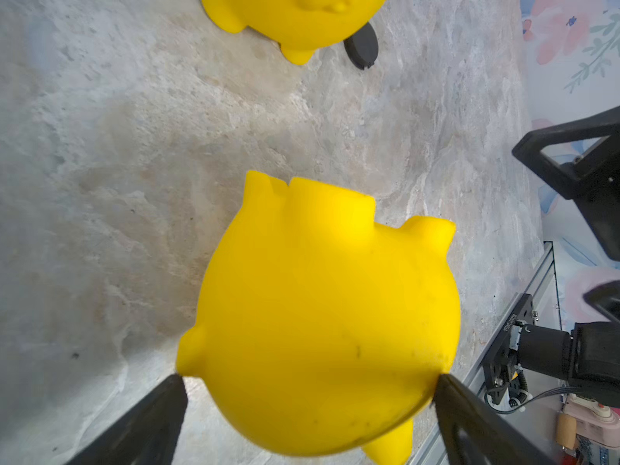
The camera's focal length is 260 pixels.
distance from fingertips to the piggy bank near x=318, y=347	3.3 centimeters
